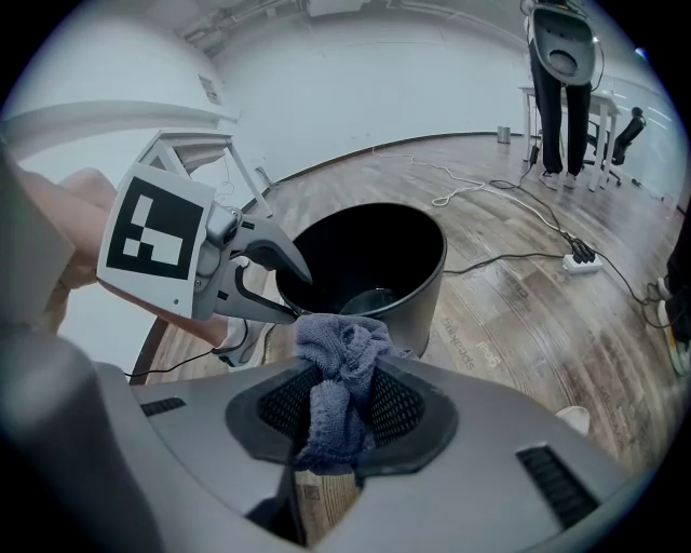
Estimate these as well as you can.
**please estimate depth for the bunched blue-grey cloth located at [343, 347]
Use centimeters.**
About 7.8cm.

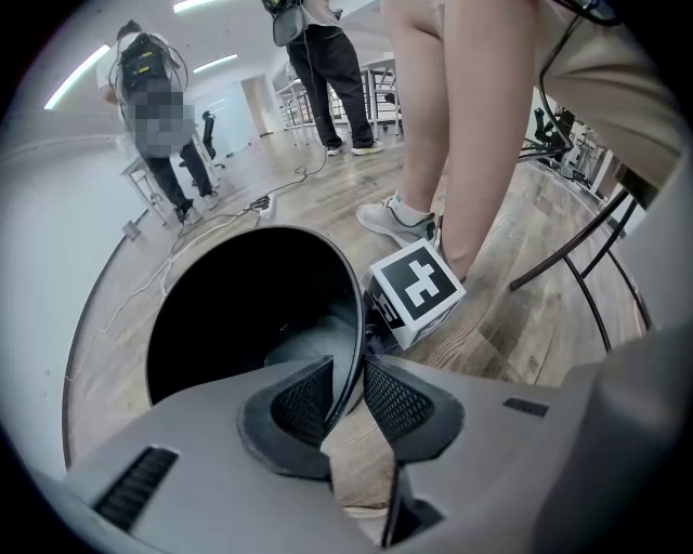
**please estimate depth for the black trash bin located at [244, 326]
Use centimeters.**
About 20.7cm.

